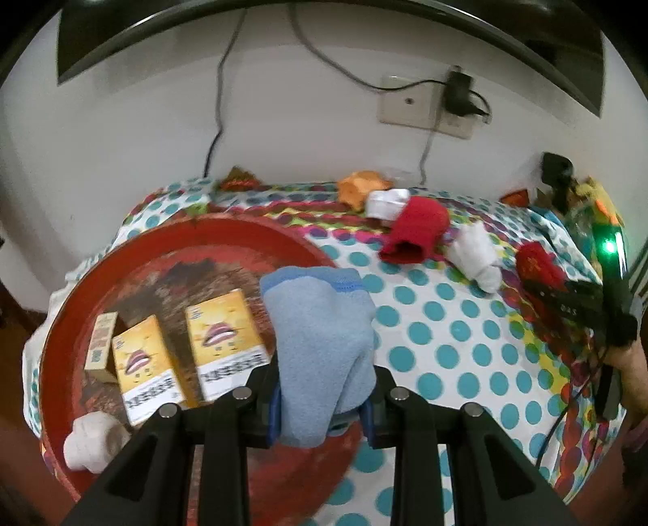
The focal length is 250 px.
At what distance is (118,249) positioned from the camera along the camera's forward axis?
0.228 meters

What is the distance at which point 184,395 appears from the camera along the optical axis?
0.443 ft

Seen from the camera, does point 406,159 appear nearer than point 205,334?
No

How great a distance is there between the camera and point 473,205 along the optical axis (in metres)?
0.385

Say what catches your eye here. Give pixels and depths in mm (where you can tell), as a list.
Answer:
- smaller box (99,342)
- light blue sock (319,323): 89 mm
- round red tray (161,242): 261 mm

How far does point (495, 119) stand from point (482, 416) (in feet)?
1.580

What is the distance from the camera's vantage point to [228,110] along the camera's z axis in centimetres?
30.0

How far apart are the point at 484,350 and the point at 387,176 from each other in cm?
30.3

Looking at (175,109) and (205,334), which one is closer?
(205,334)

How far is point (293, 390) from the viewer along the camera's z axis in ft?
0.257

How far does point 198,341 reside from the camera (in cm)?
16.4

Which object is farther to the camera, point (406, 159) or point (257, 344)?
point (406, 159)

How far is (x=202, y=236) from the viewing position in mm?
273

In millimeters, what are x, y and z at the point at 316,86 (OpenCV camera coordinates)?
(-4, -281, 284)

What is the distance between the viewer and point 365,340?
8.5 cm

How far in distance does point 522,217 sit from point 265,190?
51.0 centimetres

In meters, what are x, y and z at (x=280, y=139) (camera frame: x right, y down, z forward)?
(-0.063, -0.221, 0.347)

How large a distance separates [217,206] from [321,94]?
230 mm
